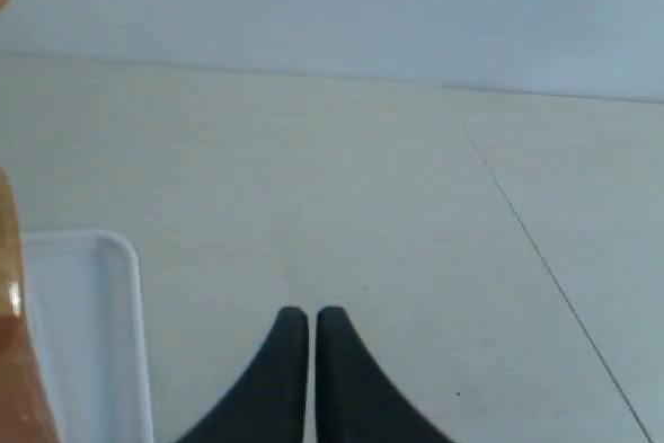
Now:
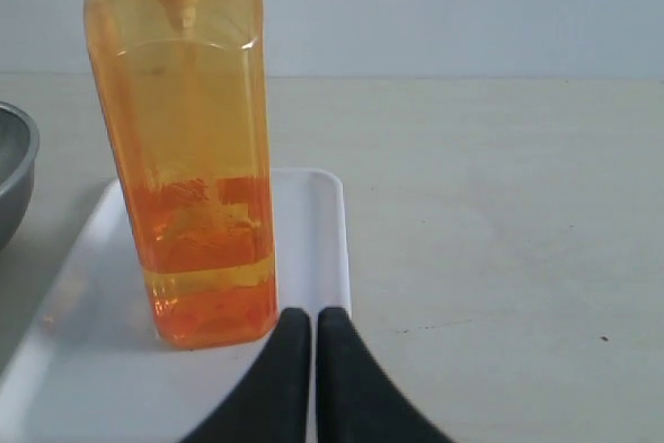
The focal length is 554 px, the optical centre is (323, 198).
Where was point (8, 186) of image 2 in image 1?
out of view
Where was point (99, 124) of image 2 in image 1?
out of view
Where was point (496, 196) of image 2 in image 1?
[300, 258]
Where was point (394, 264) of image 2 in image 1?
[196, 369]
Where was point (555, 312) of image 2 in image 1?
hidden
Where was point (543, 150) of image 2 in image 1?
[345, 189]
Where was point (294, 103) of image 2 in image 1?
[69, 111]
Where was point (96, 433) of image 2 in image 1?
out of view
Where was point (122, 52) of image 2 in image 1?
out of view
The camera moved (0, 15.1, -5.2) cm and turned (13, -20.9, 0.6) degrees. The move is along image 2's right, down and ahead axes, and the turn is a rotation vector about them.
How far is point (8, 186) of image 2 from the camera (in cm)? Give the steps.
Match in image 1: out of view, so can't triangulate
Estimated depth ~ 34.4 cm
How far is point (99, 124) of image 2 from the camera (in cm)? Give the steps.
Match in image 1: out of view, so can't triangulate
Estimated depth ~ 57.5 cm
